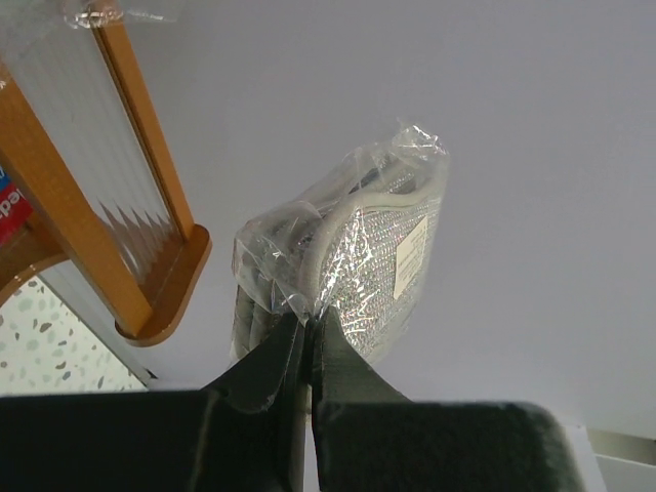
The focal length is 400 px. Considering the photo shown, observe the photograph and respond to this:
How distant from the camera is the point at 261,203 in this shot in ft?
1.35

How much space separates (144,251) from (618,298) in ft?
1.78

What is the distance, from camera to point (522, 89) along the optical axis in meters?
0.32

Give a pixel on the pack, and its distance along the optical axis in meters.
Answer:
[379, 261], 0.168 meters

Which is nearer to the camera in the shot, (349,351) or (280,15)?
(349,351)

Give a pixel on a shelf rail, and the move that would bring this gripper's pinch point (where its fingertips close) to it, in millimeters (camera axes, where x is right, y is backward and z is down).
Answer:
[134, 205], offset (-118, -103, -52)

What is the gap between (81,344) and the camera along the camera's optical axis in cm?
62.3

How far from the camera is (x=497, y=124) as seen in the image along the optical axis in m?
0.35

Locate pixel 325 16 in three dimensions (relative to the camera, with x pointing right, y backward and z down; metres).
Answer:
(-0.006, -0.272, -0.160)

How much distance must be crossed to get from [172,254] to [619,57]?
0.36 meters

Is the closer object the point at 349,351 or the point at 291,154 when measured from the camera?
the point at 349,351

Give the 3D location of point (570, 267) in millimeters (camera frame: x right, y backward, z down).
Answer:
(281, -471, 21)

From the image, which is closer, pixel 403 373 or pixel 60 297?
pixel 60 297

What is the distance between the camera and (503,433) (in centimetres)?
3.2

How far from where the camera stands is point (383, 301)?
17.6 centimetres

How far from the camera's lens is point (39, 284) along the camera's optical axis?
531mm

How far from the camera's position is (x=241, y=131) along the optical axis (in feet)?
1.12

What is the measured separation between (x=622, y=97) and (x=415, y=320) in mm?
370

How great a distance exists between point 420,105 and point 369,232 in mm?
218
